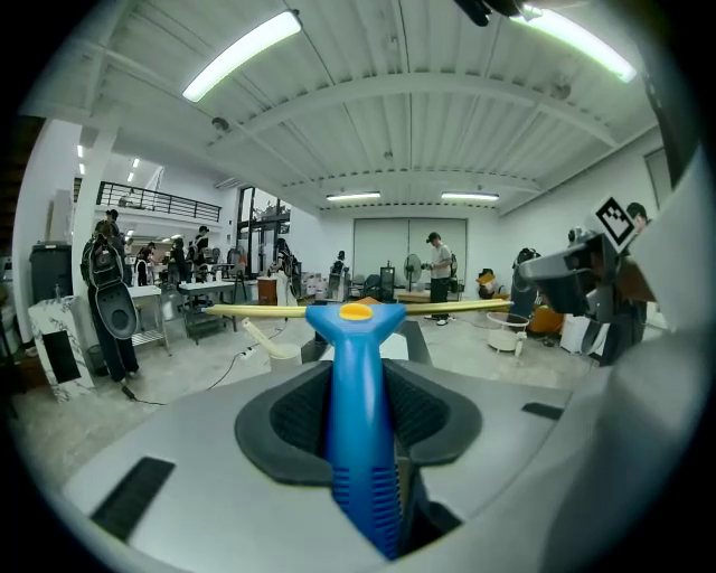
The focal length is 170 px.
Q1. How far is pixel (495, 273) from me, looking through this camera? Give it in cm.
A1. 430 centimeters.

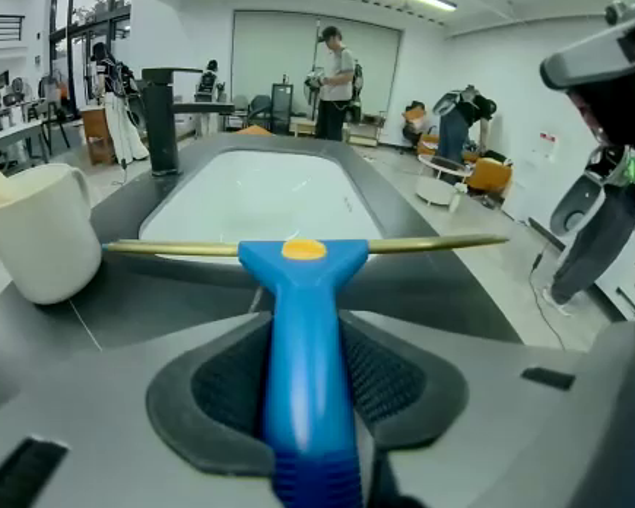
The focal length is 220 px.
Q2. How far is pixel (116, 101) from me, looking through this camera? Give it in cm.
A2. 149 centimeters.

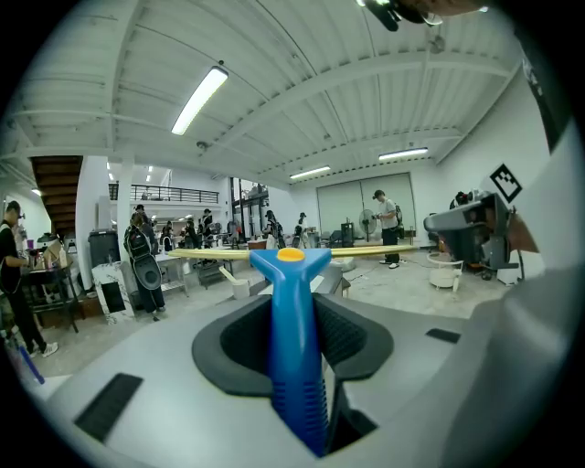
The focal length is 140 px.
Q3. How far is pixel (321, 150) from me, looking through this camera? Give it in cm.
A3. 308 centimeters.

